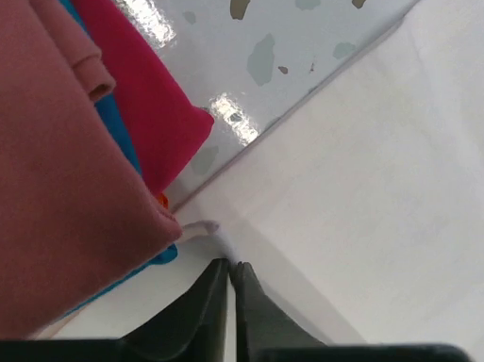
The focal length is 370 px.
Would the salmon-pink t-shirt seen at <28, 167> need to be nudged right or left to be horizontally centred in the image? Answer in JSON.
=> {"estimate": "right"}
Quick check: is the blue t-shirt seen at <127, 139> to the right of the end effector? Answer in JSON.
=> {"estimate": false}
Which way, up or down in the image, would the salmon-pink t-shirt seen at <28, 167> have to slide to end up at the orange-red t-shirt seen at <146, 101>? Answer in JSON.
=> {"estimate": "up"}
